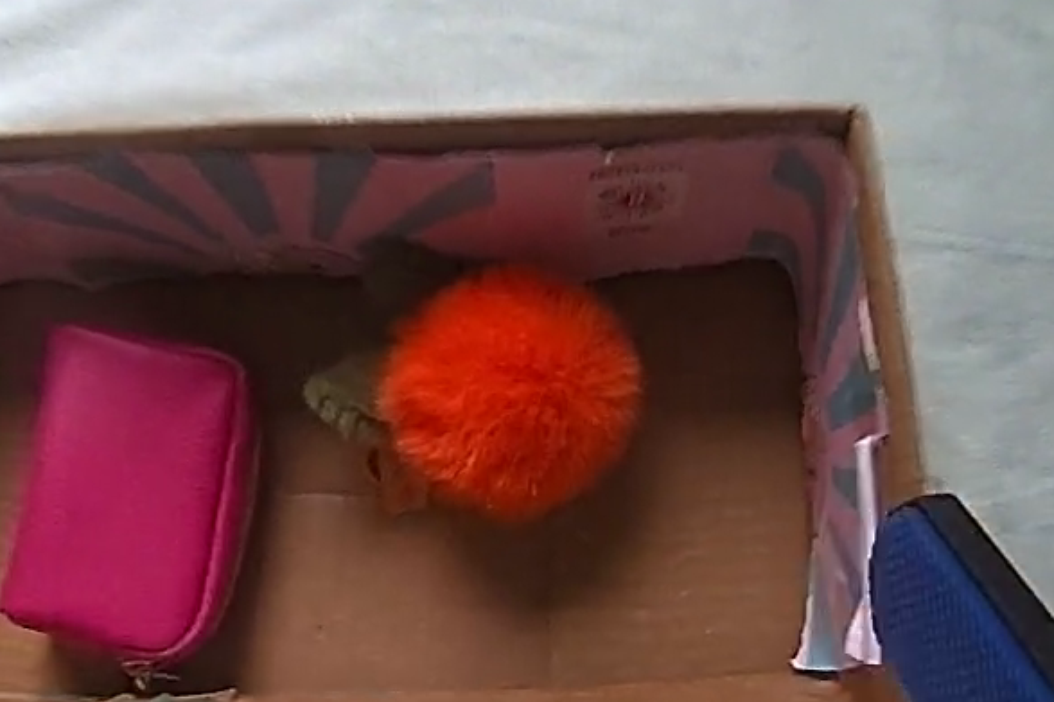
Which direction, right or left, is a sideways-moving arm going if it passes over the orange pompom before the pink pouch?
=> left
Would the pink pouch sit on the left once the photo is rotated through 180 degrees?
=> no
